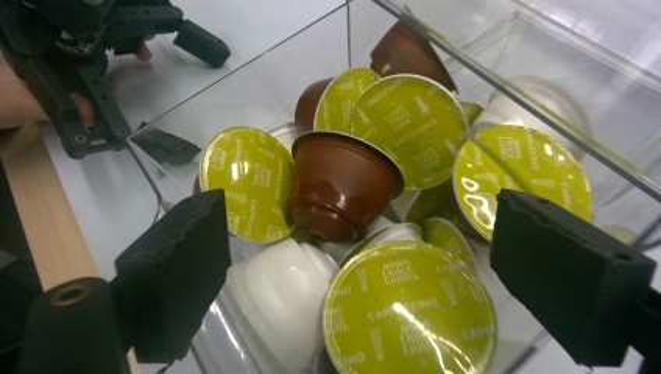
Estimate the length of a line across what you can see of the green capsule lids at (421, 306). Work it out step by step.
True size: about 5.2 cm
Edges: (325, 306), (491, 306)
Size in the image = 491 - 325 = 166 px
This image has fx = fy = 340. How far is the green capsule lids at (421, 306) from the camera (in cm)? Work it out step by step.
Depth = focal length * true size / size in the image = 340 * 5.2 / 166 = 10.7 cm
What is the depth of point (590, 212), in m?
0.13
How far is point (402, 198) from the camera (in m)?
0.16
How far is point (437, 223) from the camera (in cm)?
15.7
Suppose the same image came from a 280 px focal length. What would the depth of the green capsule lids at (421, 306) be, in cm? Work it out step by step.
Depth = focal length * true size / size in the image = 280 * 5.2 / 166 = 8.8 cm
